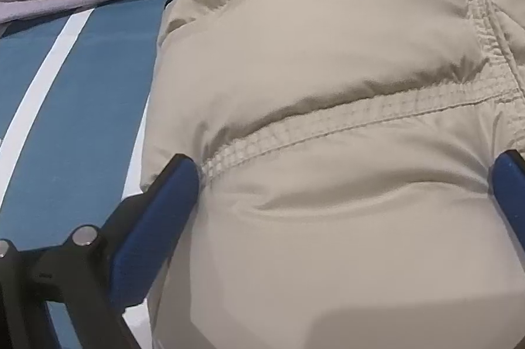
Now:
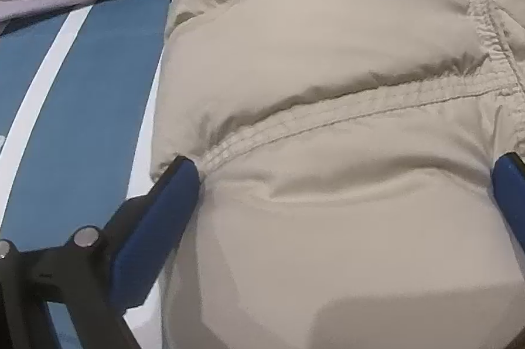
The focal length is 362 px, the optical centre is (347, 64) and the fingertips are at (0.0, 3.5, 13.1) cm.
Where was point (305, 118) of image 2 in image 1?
[298, 130]
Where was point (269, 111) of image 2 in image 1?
[261, 123]
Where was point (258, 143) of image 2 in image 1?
[250, 155]
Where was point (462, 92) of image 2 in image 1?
[461, 99]
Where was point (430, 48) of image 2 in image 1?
[428, 54]
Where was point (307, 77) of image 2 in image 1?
[300, 87]
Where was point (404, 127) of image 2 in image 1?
[400, 138]
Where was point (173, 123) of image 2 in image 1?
[165, 133]
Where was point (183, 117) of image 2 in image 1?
[176, 127]
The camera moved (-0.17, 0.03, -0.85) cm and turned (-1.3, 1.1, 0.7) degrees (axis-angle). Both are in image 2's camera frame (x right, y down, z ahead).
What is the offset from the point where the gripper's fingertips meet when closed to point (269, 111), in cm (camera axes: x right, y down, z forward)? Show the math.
In image 1: (261, 123)
Lens distortion: too large to triangulate
Estimated depth ~ 11.9 cm
Right of the camera = (x - centre x) * depth / focal length = (269 - 347) * 11.9 / 362 = -2.6 cm
Down from the camera = (y - centre y) * depth / focal length = (111 - 64) * 11.9 / 362 = 1.5 cm
From the fingertips = (right, down, depth) - fingertips = (-2.6, 1.5, 11.9) - (0.0, 3.5, 13.1) = (-2.6, -2.0, -1.2) cm
Would the fingertips close on that exact spot? no
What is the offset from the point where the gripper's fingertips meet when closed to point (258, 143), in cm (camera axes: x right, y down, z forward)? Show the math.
In image 1: (250, 155)
Lens distortion: small
Without the rotation = (250, 155) rotated by (1.3, -1.1, -0.7) degrees = (244, 148)
Parallax in x = 244 - 258 = -14 px
Pixels from centre = 244 - 347 = -103 px
Depth = (focal length * move right - pixels from centre * move ahead) / parallax = (362 * (-0.17) - (-103) * (-0.85)) / (-14) = (-61.54 - 87.55) / (-14) = -149.09 / (-14) = 10.6 cm
Right of the camera = (x - centre x) * depth / focal length = (258 - 347) * 10.6 / 362 = -2.6 cm
Down from the camera = (y - centre y) * depth / focal length = (143 - 64) * 10.6 / 362 = 2.3 cm
From the fingertips = (right, down, depth) - fingertips = (-2.6, 2.3, 10.6) - (0.0, 3.5, 13.1) = (-2.6, -1.2, -2.5) cm
Would the fingertips close on that exact spot? maybe
